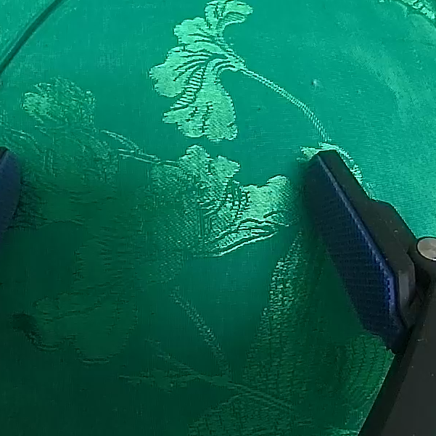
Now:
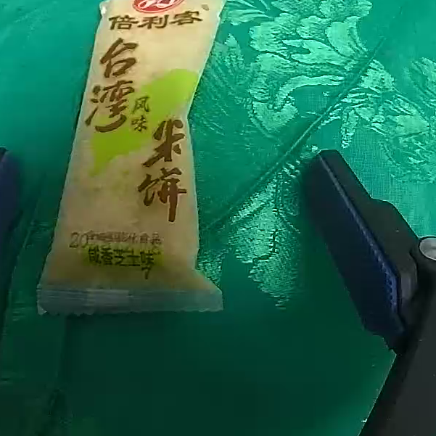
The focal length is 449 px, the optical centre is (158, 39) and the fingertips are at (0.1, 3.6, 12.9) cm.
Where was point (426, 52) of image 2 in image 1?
[56, 67]
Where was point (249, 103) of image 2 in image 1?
out of view
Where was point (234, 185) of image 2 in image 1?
out of view
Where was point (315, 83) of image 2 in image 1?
out of view
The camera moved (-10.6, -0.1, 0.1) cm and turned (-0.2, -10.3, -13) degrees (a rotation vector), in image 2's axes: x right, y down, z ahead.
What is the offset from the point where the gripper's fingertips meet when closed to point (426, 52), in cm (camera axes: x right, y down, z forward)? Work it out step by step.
Match in image 1: (56, 67)
Lens distortion: too large to triangulate
Estimated depth: about 14.3 cm
Right of the camera: about 9.8 cm
Down from the camera: about 0.5 cm
From the fingertips = (right, down, depth) - fingertips = (9.8, 0.5, 14.3) - (0.1, 3.6, 12.9) = (9.7, -3.1, 1.4) cm
If I closed now, would that point be between the fingertips? no
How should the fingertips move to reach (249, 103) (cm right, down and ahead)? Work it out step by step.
Match in image 1: out of view, so can't triangulate
Estimated depth: about 13.2 cm
Right of the camera = (x - centre x) * depth / focal length = (249 - 158) * 13.2 / 449 = 2.7 cm
Down from the camera = (y - centre y) * depth / focal length = (103 - 39) * 13.2 / 449 = 1.9 cm
From the fingertips = (right, down, depth) - fingertips = (2.7, 1.9, 13.2) - (0.1, 3.6, 12.9) = (2.6, -1.7, 0.3) cm
If I closed now, would that point be between the fingertips? maybe
